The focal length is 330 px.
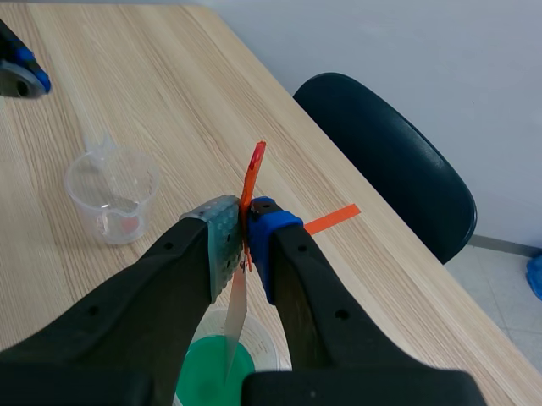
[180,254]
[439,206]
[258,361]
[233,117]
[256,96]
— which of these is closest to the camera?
[180,254]

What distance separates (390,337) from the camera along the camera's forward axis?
41.8 cm

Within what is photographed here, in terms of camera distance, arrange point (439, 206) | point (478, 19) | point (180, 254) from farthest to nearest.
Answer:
1. point (478, 19)
2. point (439, 206)
3. point (180, 254)

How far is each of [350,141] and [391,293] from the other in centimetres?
30.3

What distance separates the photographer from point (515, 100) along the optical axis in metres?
1.003

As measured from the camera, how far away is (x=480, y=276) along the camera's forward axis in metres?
1.497

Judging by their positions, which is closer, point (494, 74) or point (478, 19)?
point (478, 19)

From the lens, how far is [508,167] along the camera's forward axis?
1.214 m

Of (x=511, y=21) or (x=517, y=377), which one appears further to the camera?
(x=511, y=21)

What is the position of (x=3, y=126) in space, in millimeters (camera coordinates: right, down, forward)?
(-375, -103, 450)

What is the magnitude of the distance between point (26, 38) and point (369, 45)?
2.515ft

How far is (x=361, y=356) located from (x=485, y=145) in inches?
51.82

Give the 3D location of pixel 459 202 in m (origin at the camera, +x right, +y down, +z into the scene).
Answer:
(0.297, 0.002, 0.534)

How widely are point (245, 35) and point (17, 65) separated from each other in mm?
711

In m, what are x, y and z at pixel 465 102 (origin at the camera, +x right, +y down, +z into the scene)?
(0.584, -0.305, 1.013)

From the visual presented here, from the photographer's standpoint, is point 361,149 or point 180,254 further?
point 361,149

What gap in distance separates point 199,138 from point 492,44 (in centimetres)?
84.3

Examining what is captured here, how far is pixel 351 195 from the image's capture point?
557 millimetres

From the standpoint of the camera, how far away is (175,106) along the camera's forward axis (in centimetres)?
56.9

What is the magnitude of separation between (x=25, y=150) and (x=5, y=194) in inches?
2.98

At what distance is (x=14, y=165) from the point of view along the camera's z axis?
419 mm

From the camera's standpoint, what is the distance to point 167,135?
1.715ft

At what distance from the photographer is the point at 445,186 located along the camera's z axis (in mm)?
550
